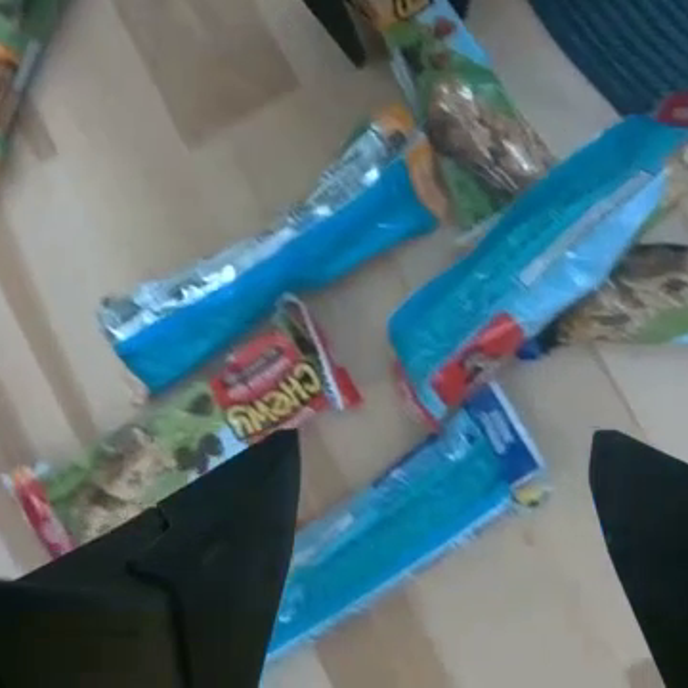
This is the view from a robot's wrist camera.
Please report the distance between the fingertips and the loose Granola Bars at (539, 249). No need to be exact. Roughly 8 centimetres.
